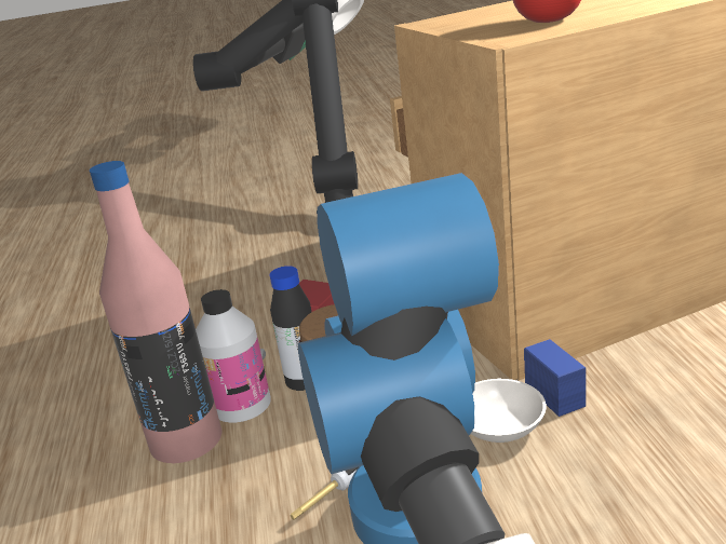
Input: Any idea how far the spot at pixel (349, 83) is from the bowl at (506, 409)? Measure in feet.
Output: 4.9 ft
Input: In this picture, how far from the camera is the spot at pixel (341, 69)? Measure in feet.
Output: 7.5 ft
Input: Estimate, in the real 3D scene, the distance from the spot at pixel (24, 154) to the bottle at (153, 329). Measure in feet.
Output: 4.5 ft
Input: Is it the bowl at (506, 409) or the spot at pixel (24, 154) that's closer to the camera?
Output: The bowl at (506, 409)
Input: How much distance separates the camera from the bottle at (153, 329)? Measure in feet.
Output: 2.3 ft
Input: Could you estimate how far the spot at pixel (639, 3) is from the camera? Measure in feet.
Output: 2.6 ft
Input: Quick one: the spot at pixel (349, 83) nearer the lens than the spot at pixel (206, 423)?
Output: No
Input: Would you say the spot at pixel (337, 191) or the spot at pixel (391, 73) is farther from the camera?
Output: The spot at pixel (391, 73)
